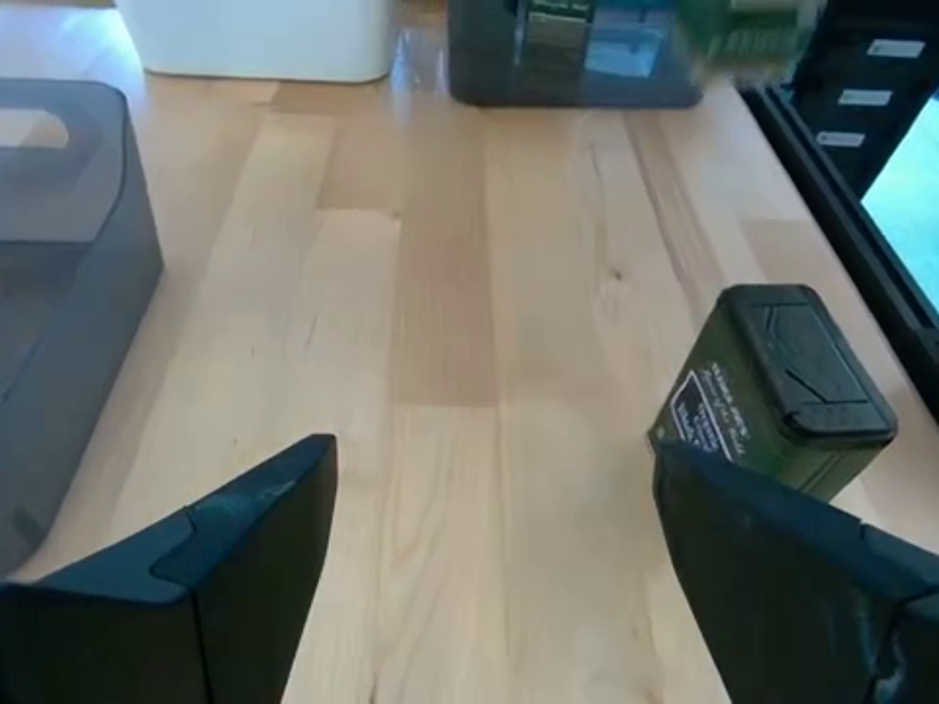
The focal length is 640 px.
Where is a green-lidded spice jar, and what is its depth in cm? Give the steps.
Pixel: (775, 401)
Edge pixels: (695, 346), (885, 443)
Size in pixels = sqrt((885 - 695)^2 + (443 - 346)^2) = 213 px
Physical size: about 6.2 cm
Distance from the camera = focal length * physical size / size in pixels = 640 * 6.2 / 213 = 18.6 cm
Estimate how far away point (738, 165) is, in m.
0.401
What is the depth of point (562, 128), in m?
0.423
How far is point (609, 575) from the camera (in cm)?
22.3
